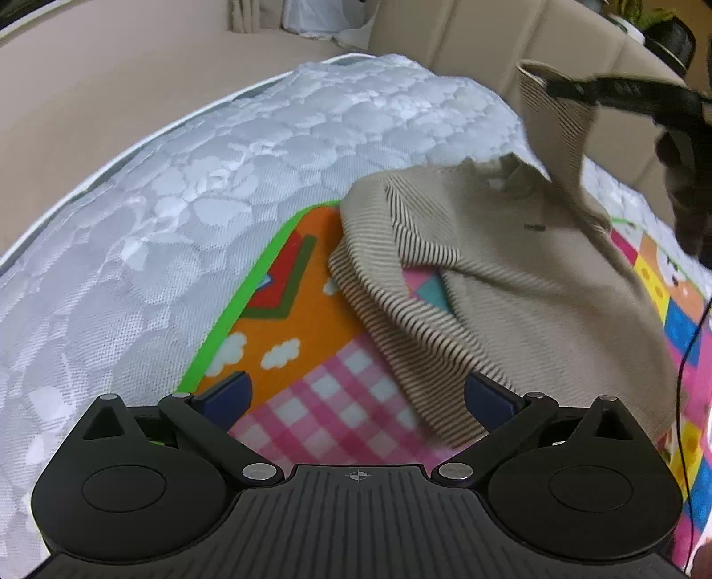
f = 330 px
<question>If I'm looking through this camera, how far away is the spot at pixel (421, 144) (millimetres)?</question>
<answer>Approx. 418 mm.</answer>
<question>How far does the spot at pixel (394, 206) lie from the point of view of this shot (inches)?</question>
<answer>Approx. 10.6 in.</answer>
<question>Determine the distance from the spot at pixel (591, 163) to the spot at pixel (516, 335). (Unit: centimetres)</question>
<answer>Approx. 59.7 cm.</answer>
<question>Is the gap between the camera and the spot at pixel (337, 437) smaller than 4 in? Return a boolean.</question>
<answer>False</answer>
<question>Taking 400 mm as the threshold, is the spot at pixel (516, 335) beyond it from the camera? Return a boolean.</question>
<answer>False</answer>
